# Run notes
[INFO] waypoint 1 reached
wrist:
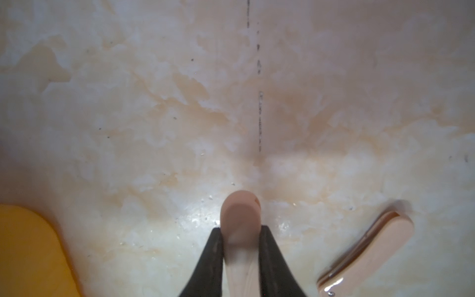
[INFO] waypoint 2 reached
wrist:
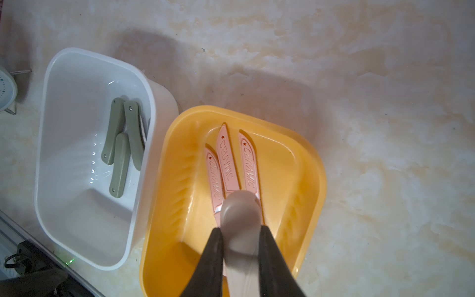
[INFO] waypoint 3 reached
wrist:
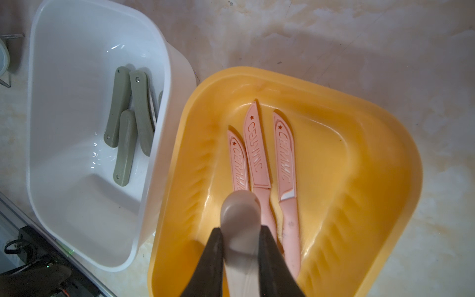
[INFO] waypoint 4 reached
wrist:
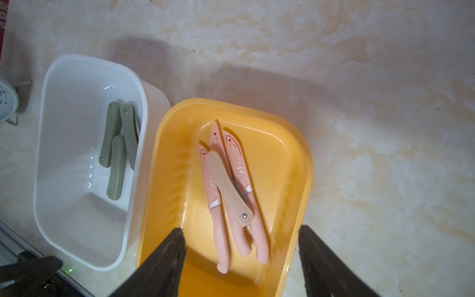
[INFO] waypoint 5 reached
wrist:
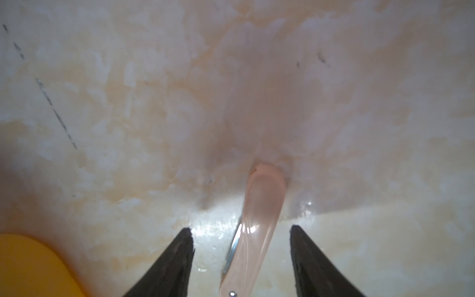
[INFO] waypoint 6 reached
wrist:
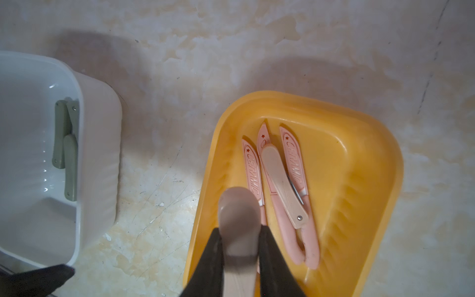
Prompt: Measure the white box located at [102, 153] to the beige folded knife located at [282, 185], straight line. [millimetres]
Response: Around 242 mm

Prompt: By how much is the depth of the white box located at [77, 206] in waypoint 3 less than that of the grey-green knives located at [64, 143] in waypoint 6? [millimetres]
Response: 43 mm

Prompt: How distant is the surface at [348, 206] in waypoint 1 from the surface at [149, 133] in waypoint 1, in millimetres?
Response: Around 172 mm

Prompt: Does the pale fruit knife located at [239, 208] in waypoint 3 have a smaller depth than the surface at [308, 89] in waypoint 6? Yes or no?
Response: Yes

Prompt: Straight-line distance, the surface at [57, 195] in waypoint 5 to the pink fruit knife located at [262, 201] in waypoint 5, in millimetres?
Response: Around 144 mm

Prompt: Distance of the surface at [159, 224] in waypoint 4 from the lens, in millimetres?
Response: Around 220 mm

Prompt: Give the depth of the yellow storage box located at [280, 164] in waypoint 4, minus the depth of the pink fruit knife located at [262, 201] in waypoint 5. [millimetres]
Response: 115 mm

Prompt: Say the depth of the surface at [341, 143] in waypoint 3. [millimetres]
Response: Around 161 mm

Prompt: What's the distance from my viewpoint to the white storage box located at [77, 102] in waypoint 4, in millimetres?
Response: Around 253 mm

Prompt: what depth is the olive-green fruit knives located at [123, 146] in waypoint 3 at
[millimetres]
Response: Around 231 mm

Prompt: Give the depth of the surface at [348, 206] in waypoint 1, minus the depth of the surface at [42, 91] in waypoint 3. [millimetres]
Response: -45 mm

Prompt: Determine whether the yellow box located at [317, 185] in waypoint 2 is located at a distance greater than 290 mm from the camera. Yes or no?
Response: No

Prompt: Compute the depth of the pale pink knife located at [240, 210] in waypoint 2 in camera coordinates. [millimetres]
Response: Around 90 mm

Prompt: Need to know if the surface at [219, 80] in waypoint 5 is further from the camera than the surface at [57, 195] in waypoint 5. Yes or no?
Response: No

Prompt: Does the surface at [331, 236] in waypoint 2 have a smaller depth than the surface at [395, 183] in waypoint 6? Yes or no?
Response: No

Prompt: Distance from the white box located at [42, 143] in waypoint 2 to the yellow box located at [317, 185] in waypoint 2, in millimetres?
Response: Around 345 mm

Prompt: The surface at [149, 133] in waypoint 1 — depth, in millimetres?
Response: Around 134 mm

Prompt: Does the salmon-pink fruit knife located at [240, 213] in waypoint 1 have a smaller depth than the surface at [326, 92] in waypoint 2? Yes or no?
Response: Yes

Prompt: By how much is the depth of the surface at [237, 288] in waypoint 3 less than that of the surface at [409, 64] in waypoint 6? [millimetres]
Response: 88 mm

